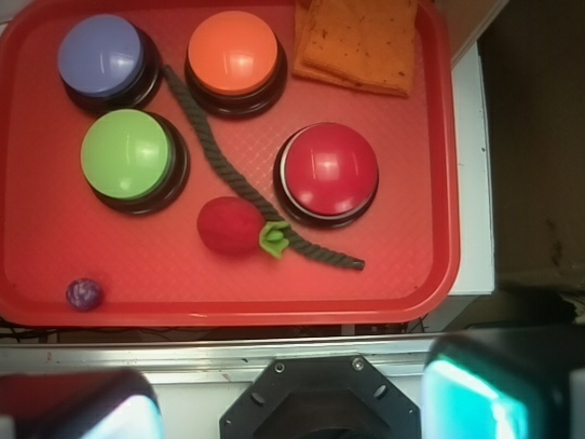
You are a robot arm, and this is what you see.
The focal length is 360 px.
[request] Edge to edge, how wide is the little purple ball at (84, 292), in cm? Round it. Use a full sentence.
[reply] The span of the little purple ball at (84, 292) from edge to edge is 3 centimeters.
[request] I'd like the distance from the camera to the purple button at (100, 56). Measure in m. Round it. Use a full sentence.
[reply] The purple button at (100, 56) is at a depth of 0.27 meters.
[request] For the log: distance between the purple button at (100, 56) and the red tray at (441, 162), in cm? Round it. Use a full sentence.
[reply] Measured in 3D, the distance from the purple button at (100, 56) to the red tray at (441, 162) is 29 centimeters.
